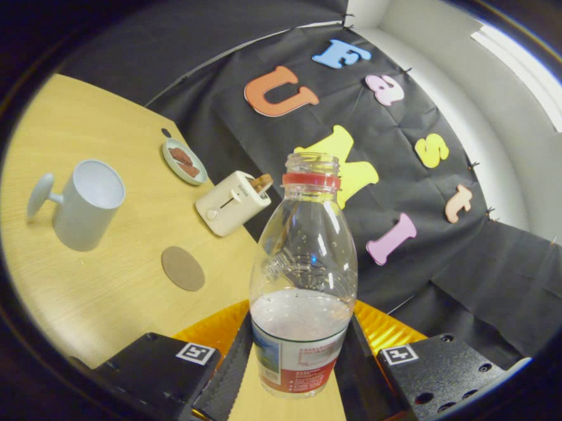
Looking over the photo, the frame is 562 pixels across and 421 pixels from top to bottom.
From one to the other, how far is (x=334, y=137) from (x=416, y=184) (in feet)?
1.65

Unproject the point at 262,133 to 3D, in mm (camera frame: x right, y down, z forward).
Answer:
(-86, -386, 848)

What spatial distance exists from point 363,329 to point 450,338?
5.0 cm

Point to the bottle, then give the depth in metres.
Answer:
(303, 282), 0.092 metres

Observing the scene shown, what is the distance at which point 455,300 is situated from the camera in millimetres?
678

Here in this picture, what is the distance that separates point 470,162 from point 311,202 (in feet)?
4.83

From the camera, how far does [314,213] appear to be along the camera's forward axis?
99mm

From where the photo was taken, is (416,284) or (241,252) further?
(416,284)

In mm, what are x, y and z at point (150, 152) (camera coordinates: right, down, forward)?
(-398, -204, 516)

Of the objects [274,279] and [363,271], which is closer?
[274,279]

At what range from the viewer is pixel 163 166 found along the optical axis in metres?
0.54

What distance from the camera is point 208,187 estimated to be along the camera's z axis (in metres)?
0.73

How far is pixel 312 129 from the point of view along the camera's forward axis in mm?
855

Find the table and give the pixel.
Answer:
(98, 282)

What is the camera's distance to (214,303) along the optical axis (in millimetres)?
348

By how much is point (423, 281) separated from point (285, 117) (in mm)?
1237

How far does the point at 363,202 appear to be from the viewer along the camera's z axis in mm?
885

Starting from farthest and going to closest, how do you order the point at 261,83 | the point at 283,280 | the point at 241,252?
the point at 261,83 → the point at 241,252 → the point at 283,280

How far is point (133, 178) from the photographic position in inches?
14.85
